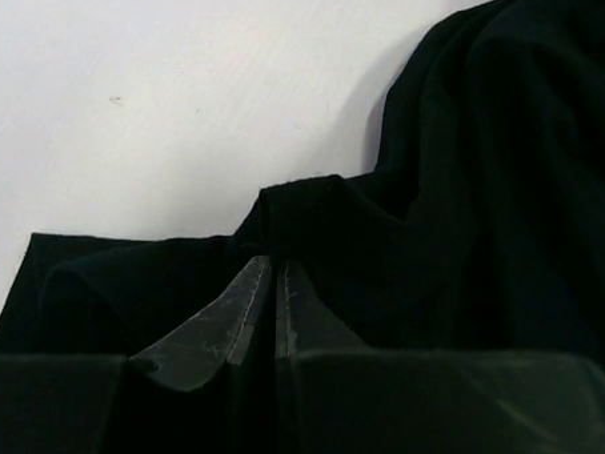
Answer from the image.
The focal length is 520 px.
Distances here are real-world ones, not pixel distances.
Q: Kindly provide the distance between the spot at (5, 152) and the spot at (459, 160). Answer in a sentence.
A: The segment joining the spot at (5, 152) and the spot at (459, 160) has a length of 17.0 centimeters.
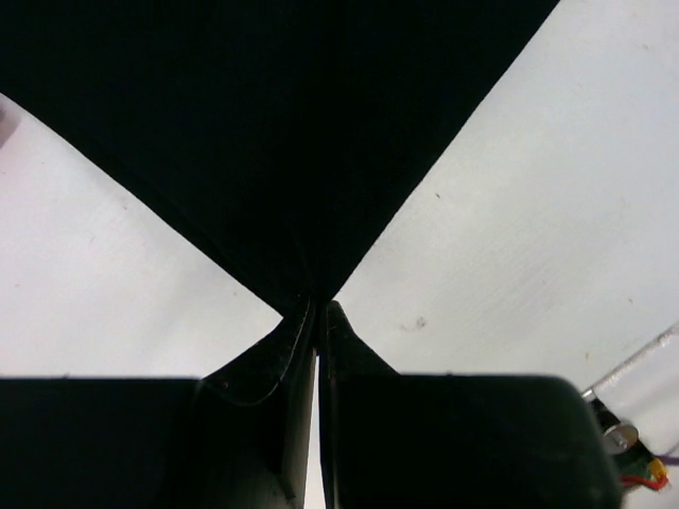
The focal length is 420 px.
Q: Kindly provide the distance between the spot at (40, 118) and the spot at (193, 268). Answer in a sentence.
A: The segment joining the spot at (40, 118) and the spot at (193, 268) has a length of 10.7 centimeters.
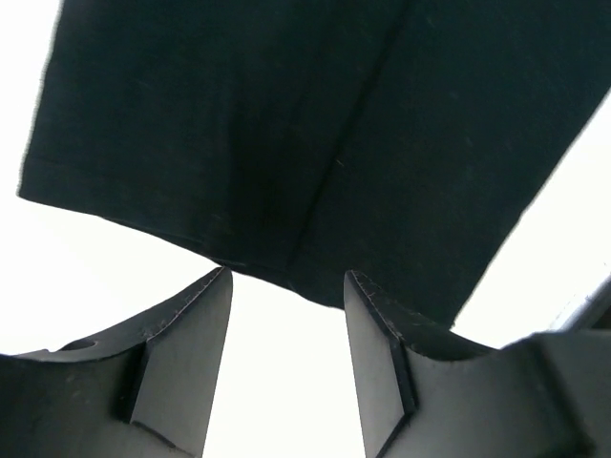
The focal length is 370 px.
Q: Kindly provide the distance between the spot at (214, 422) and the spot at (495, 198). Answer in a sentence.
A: The segment joining the spot at (214, 422) and the spot at (495, 198) has a length of 22.7 centimeters.
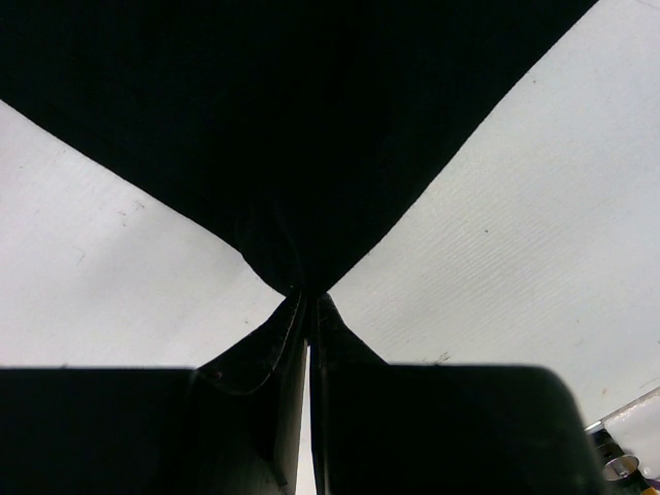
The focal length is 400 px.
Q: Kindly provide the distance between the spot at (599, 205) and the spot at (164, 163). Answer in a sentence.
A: The segment joining the spot at (599, 205) and the spot at (164, 163) has a length of 21.3 centimeters.
